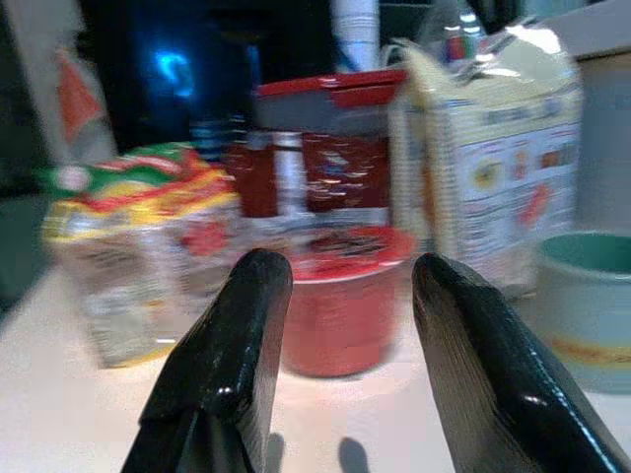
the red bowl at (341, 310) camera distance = 26 cm.
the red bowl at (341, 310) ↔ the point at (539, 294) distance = 13 cm.
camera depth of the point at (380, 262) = 26 cm.
